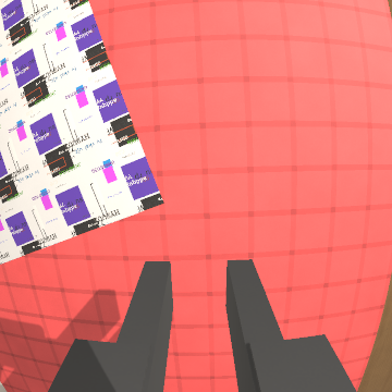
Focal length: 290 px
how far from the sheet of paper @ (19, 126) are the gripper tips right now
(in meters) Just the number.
0.160
